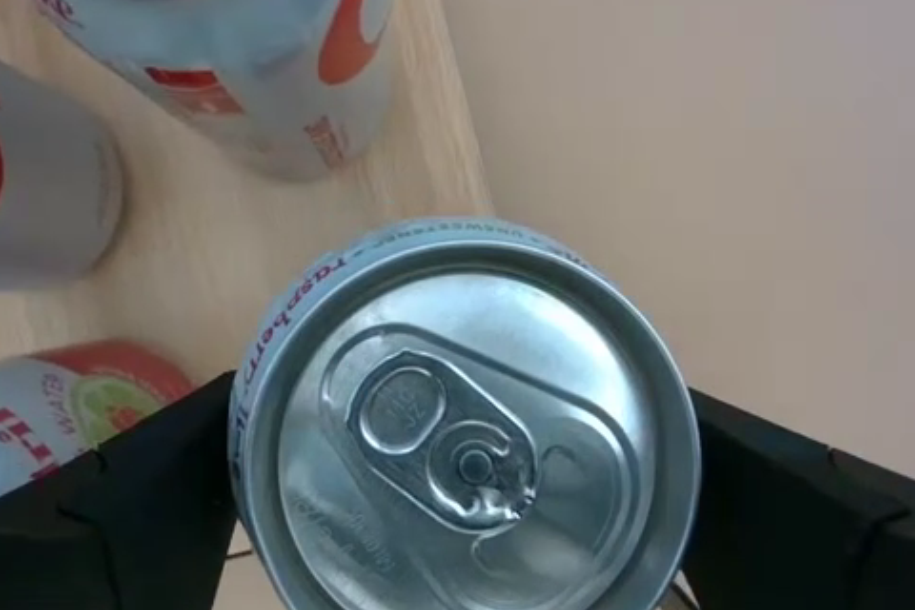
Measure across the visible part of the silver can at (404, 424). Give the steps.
True size ≈ 5.9 cm
Edge pixels: (233, 423), (694, 426)
Size in pixels = √((694 - 233)² + (426 - 423)²) = 461 px
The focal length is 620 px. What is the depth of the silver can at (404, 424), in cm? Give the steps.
Distance from the camera = focal length · true size / size in pixels = 620 · 5.9 / 461 = 7.9 cm
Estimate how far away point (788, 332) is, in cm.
25.8
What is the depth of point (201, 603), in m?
0.082
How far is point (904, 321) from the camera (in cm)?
25.2
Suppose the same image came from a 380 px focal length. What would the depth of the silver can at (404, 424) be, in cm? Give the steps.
Distance from the camera = focal length · true size / size in pixels = 380 · 5.9 / 461 = 4.9 cm
